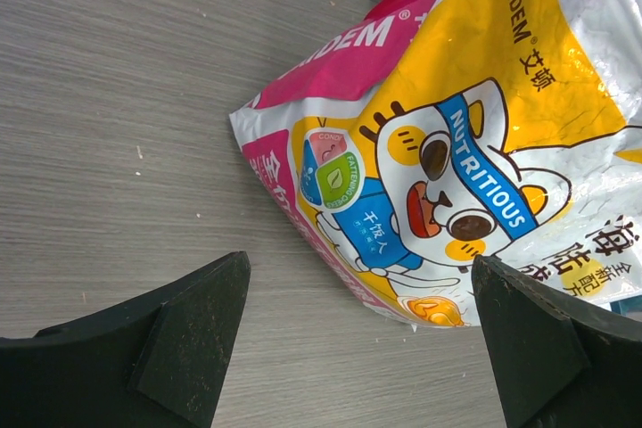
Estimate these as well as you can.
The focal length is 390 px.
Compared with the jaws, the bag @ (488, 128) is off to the right.
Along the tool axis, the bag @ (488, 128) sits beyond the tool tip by 2.3 inches.
